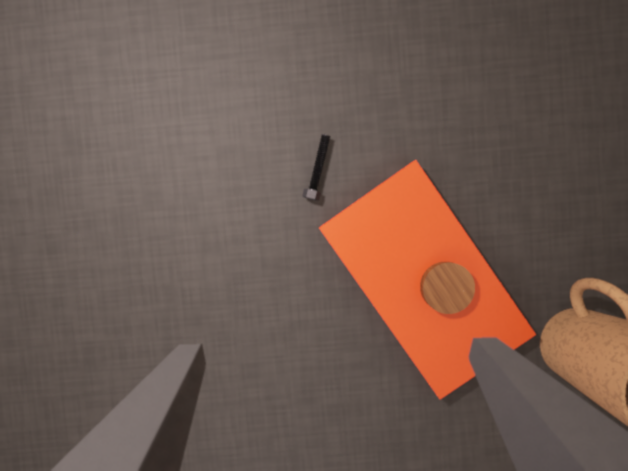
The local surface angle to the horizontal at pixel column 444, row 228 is 0°.
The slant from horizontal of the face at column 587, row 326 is 87°.
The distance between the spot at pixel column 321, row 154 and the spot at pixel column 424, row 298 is 17.7 cm.
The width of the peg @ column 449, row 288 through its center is 5.1 cm.
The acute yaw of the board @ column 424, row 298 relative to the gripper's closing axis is 56°.
